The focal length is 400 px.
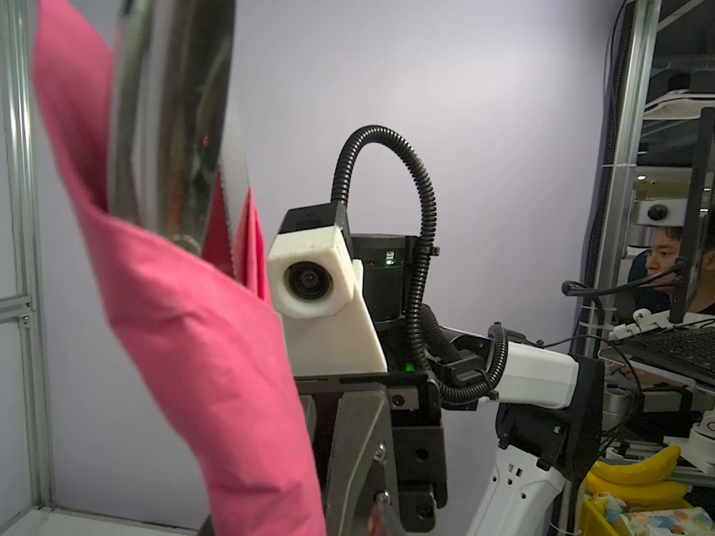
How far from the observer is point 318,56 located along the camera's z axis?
67.7 cm

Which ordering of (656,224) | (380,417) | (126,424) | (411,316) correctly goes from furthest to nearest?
(126,424) → (656,224) → (411,316) → (380,417)

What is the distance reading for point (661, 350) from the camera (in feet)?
2.100

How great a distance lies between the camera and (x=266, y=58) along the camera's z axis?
67.7 cm

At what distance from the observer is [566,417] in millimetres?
433

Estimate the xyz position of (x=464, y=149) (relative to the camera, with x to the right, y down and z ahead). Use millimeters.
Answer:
(166, -174, 691)

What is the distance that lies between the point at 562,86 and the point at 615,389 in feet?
1.441

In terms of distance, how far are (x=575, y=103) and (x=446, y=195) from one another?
224mm

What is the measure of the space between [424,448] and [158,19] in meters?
0.194

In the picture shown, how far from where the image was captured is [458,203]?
69.9 centimetres

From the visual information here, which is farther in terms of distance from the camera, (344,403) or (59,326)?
(59,326)

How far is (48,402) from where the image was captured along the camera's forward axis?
2.379 feet

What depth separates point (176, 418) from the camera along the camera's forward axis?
0.060 m

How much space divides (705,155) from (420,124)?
13.80 inches

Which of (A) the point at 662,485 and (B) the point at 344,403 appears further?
(A) the point at 662,485

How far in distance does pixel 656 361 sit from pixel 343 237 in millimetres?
628

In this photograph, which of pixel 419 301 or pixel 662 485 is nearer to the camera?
pixel 419 301

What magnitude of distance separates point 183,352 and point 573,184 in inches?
29.40

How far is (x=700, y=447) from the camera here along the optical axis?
1088mm

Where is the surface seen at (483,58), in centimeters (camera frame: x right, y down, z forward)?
(18.9, -30.0, 67.9)

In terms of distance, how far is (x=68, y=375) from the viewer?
719mm

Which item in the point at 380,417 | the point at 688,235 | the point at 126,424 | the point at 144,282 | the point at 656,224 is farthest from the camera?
the point at 126,424

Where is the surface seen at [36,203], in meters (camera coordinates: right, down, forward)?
(-0.604, -0.114, 0.690)
